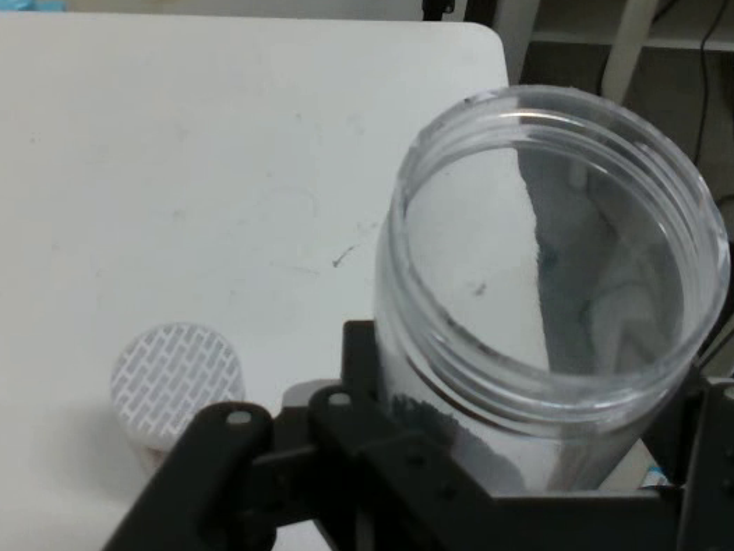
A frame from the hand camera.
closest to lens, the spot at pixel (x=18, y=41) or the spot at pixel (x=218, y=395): spot at pixel (x=218, y=395)
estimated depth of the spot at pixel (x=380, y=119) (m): 0.693
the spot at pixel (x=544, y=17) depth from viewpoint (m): 1.276
